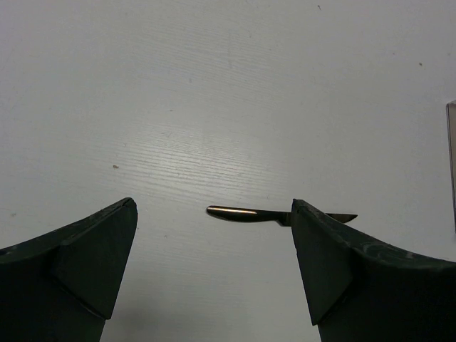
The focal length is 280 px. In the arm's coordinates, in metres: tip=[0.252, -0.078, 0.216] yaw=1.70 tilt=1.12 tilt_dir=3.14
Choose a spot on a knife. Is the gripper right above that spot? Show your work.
Knife: at (225, 213)
Going straight down, the gripper lands at: (176, 223)
Offset right in the image ≈ 0.061 m
Offset up in the image ≈ 0.013 m
Image right, in the arm's axes = (cos(yaw), sin(yaw)) = (cos(1.70), sin(1.70)) = (-0.129, 0.992)
Image up, in the arm's axes = (-sin(yaw), cos(yaw)) = (-0.992, -0.129)
Move = offset right * image right + offset up * image up = 0.061 * (-0.129, 0.992) + 0.013 * (-0.992, -0.129) = (-0.021, 0.059) m
Target = tip + move = (0.252, -0.078) + (-0.021, 0.059) = (0.231, -0.019) m
Distance to move = sqrt((-0.021)^2 + 0.059^2) = 0.063 m
Lined up (within 0.02 m)? 0.063 >= 0.02, so no
